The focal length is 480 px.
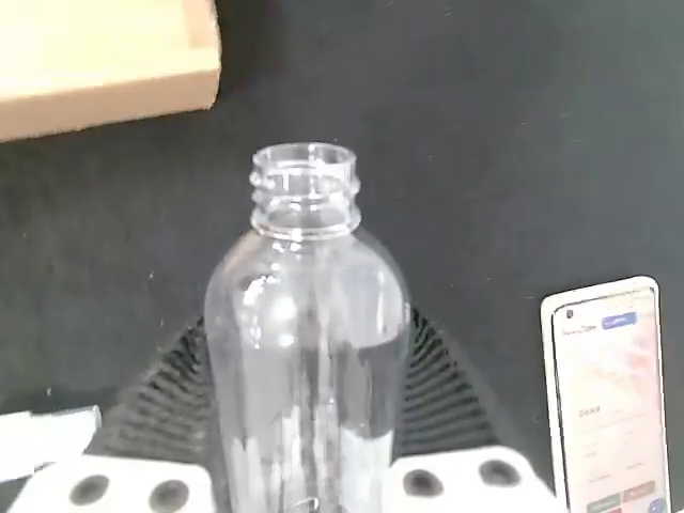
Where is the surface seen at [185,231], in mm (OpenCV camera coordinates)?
(-65, -8, 211)

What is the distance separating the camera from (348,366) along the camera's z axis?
10.2 centimetres

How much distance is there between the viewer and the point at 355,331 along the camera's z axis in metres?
0.101

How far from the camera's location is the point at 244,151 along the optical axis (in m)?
0.215

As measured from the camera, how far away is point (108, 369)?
8.12 inches

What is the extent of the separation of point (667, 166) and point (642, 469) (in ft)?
0.561

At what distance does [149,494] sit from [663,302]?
0.960 ft

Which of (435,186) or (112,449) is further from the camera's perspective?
(435,186)

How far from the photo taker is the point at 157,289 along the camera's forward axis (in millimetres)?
209

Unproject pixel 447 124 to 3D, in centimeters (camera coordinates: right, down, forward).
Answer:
(5.5, -6.2, 23.8)

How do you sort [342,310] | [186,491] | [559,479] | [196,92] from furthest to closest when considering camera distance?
[559,479] → [196,92] → [342,310] → [186,491]

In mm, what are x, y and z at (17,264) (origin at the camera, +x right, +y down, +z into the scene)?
(-127, 6, 195)

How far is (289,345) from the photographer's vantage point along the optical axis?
99 millimetres

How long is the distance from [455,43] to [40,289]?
0.713 feet

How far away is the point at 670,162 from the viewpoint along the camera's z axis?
0.890 feet

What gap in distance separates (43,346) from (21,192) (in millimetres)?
63

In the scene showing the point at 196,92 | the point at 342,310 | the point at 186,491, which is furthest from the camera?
the point at 196,92

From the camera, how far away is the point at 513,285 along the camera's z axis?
251mm

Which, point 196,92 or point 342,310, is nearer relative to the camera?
point 342,310

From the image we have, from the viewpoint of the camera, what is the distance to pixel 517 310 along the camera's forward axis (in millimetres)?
252

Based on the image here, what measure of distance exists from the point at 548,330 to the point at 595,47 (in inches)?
5.96

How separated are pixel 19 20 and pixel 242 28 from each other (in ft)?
0.280

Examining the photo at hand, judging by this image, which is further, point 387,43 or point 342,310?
point 387,43
